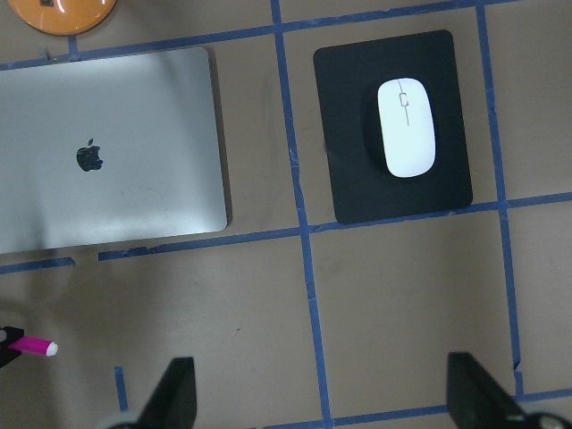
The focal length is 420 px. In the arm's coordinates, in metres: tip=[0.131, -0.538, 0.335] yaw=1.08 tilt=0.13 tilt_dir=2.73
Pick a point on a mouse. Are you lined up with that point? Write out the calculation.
Mouse: at (406, 116)
Where the gripper would land: (302, 266)
Offset right in the picture ≈ 0.121 m
Offset up in the picture ≈ 0.169 m
Picture right, in the arm's axes = (cos(yaw), sin(yaw)) = (cos(1.08), sin(1.08)) = (0.471, 0.882)
Picture up, in the arm's axes = (-sin(yaw), cos(yaw)) = (-0.882, 0.471)
Move = offset right × picture right + offset up × picture up = 0.121 × (0.471, 0.882) + 0.169 × (-0.882, 0.471) = (-0.092, 0.186) m
New position = tip + move = (0.131, -0.538) + (-0.092, 0.186) = (0.039, -0.352) m
Distance to move = √((-0.092)² + 0.186²) = 0.208 m
Lined up (within 0.02 m)? 0.208 ≥ 0.02, so no
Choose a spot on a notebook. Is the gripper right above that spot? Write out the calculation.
Notebook: at (110, 155)
Where the gripper would land: (302, 266)
Offset right in the picture ≈ -0.224 m
Offset up in the picture ≈ 0.138 m
Picture right, in the arm's axes = (cos(yaw), sin(yaw)) = (cos(1.08), sin(1.08)) = (0.471, 0.882)
Picture up, in the arm's axes = (-sin(yaw), cos(yaw)) = (-0.882, 0.471)
Move = offset right × picture right + offset up × picture up = -0.224 × (0.471, 0.882) + 0.138 × (-0.882, 0.471) = (-0.227, -0.133) m
New position = tip + move = (0.131, -0.538) + (-0.227, -0.133) = (-0.096, -0.671) m
Distance to move = √((-0.227)² + (-0.133)²) = 0.263 m
Lined up (within 0.02 m)? 0.263 ≥ 0.02, so no
